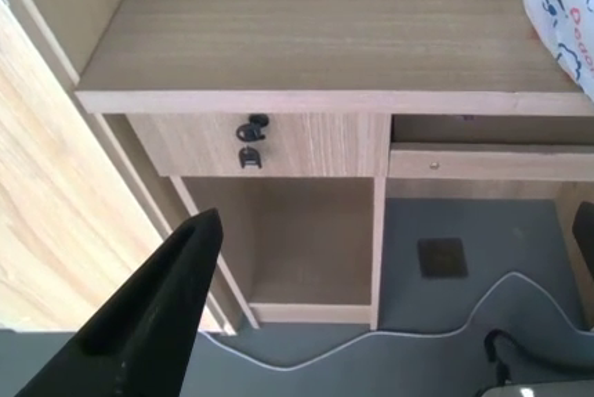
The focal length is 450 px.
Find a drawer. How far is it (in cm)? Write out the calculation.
Pixel: (315, 144)
Edge pixels: (144, 145), (388, 145)
Apparent span = 388 - 144 = 244 px
Actual span: about 28.3 cm
Depth = focal length * actual span / apparent span = 450 * 28.3 / 244 = 52.2 cm
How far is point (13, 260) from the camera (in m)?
0.733
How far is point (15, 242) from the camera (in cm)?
68.7
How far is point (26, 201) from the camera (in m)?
0.598
